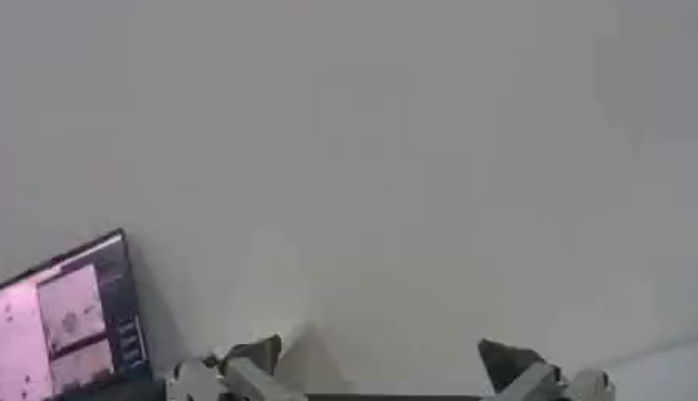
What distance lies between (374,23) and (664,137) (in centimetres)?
40.2

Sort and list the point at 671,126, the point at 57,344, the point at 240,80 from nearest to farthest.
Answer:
the point at 671,126
the point at 240,80
the point at 57,344

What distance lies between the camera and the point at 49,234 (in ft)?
2.89

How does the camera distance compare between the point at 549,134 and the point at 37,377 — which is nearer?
the point at 549,134

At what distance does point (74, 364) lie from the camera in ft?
2.66

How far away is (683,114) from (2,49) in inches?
41.08

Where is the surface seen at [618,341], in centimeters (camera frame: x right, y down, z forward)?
(36.4, 19.1, 66.7)

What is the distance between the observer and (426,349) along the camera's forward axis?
735mm

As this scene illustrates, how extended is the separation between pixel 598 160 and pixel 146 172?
669 millimetres

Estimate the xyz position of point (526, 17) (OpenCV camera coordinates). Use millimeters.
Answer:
(228, -234, 654)

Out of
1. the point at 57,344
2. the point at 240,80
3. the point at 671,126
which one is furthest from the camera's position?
the point at 57,344

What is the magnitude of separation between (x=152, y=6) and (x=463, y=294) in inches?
25.03

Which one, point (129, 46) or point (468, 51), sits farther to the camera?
point (129, 46)

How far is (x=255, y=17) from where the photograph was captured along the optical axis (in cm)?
74.8

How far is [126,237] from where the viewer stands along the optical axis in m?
0.84

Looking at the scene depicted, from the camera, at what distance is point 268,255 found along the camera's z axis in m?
0.78

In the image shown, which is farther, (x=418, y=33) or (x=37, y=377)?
(x=37, y=377)

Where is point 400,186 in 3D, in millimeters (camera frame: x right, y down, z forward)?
(73, -19, 718)

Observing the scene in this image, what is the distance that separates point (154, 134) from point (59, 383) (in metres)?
0.43

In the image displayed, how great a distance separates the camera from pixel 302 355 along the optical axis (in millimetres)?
784

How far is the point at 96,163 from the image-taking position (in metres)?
0.84

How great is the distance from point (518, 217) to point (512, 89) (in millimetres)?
169

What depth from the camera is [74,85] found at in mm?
841
